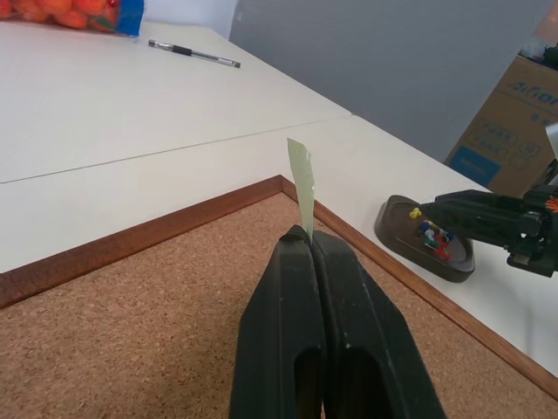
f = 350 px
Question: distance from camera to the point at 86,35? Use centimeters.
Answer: Approximately 47.0 cm.

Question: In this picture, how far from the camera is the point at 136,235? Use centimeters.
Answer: Approximately 19.9 cm.

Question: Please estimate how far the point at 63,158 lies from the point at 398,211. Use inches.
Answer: Approximately 11.1 in.

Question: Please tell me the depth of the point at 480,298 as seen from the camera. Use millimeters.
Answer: Approximately 283 mm.

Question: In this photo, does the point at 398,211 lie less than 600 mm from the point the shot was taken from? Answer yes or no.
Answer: Yes.

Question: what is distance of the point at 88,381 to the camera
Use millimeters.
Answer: Approximately 133 mm.

